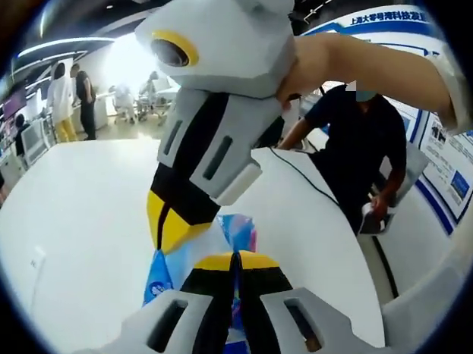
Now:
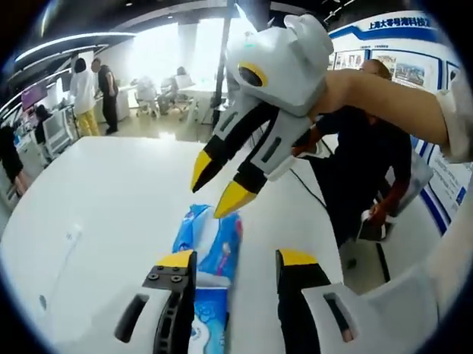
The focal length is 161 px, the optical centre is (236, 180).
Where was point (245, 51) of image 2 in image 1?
moved
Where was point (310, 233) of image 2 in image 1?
[329, 239]
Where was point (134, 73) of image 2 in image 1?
[112, 80]
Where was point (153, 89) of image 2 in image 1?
[131, 95]
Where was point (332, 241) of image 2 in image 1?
[354, 244]
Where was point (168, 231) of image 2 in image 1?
[142, 257]
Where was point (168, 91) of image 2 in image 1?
[145, 97]
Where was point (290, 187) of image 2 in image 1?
[294, 184]
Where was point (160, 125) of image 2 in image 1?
[138, 131]
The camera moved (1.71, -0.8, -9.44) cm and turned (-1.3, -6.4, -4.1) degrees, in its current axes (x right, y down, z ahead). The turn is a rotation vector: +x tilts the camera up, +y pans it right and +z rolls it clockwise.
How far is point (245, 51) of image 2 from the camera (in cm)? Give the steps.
Match in image 1: it moved, so can't triangulate
Depth by eye ≈ 8.9 cm
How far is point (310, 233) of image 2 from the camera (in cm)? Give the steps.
Match in image 1: (329, 239)
Lens distortion: too large to triangulate
Depth by eye ≈ 30.2 cm
